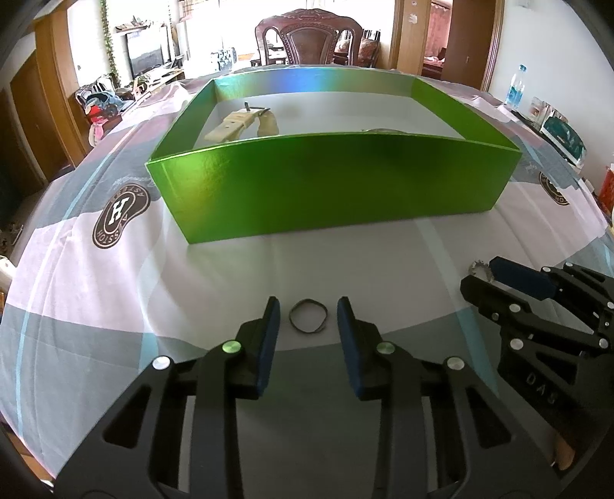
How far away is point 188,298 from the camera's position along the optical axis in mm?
132

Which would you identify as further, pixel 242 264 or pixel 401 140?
pixel 242 264

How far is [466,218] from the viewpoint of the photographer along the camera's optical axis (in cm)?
17.6

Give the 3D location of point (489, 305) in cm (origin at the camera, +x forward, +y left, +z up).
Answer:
(10.3, -10.4, -3.6)

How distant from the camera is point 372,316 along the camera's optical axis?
0.127m

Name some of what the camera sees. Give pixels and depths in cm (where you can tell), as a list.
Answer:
- green box (326, 184): 13.4 cm
- cream strap (238, 124): 15.5 cm
- patterned cloth (115, 307): 12.3 cm
- thin dark band (308, 316)

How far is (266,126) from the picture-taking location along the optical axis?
0.652 feet

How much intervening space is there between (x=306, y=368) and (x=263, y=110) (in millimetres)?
187

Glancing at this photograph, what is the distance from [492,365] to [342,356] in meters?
0.102

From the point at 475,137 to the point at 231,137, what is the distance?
0.231 meters

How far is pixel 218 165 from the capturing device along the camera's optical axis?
111 millimetres

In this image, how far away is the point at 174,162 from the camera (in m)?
0.104

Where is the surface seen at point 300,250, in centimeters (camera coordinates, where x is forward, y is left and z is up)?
(15.5, 0.4, -0.5)

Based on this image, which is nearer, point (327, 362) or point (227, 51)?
point (327, 362)

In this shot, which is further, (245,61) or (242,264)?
(245,61)

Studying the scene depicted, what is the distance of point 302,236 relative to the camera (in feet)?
0.531

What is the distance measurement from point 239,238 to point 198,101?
147mm

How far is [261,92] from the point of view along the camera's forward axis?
24.8 cm
